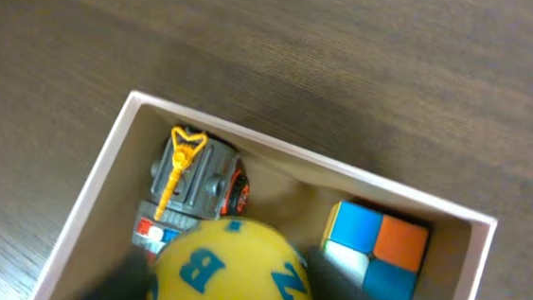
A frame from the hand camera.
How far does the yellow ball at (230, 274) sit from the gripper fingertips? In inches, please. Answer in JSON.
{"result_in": 0.9}
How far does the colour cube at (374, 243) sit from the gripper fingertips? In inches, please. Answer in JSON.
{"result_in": 4.7}
